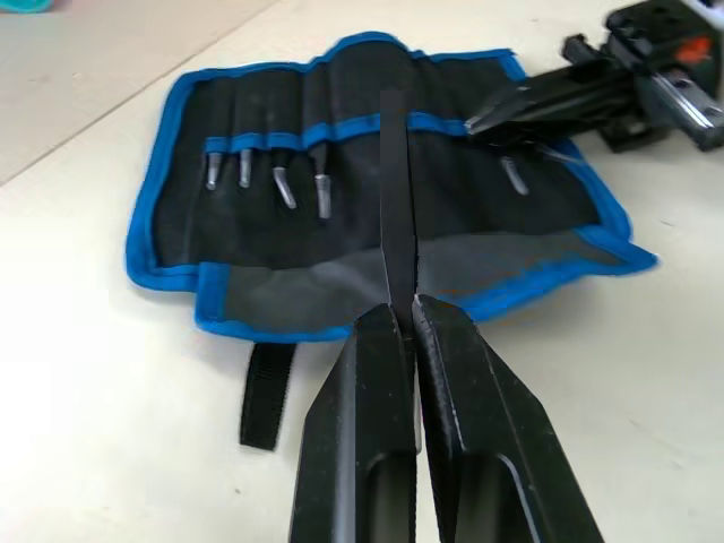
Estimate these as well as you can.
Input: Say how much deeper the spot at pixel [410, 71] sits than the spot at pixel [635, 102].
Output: 1.7 inches
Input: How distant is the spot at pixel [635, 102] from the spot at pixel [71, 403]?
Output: 10.8 inches
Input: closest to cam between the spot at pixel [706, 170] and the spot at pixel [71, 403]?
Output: The spot at pixel [71, 403]
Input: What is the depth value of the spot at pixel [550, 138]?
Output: 9.0 inches
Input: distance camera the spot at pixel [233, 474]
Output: 5.6 inches
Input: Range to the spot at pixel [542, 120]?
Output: 8.5 inches
